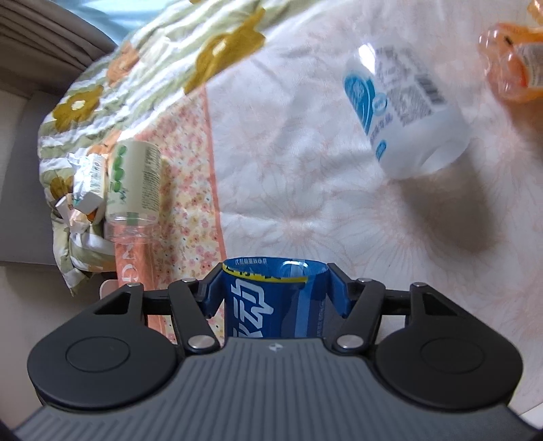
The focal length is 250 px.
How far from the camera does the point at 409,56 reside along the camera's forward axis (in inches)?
4.32

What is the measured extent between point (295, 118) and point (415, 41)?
0.442 ft

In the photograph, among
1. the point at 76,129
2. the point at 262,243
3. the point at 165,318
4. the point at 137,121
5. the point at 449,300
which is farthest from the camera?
the point at 76,129

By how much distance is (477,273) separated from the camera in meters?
0.121

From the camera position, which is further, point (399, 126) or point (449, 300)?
point (399, 126)

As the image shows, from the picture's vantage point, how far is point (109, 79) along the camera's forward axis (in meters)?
0.910

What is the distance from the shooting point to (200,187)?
0.793 feet

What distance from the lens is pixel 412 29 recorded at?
0.159m

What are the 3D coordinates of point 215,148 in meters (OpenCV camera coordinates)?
(-0.058, -0.061, 0.240)

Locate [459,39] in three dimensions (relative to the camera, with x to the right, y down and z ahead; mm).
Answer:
(162, -151, 137)

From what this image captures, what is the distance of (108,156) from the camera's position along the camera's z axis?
75.3 centimetres

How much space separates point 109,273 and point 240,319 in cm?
127.4

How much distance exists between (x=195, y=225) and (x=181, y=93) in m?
0.529

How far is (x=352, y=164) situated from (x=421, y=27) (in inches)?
6.14

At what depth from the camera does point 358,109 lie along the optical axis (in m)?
0.139

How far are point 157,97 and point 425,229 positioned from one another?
0.796 m

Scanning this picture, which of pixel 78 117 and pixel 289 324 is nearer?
pixel 289 324

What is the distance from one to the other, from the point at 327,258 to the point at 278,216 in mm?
50

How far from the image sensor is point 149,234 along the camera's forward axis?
10.71 inches

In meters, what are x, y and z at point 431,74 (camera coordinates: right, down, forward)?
(0.087, -0.075, 0.105)

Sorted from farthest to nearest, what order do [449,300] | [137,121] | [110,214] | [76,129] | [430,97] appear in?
[76,129] > [137,121] > [110,214] > [430,97] > [449,300]

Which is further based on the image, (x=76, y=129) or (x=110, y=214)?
(x=76, y=129)

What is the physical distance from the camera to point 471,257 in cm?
12.5
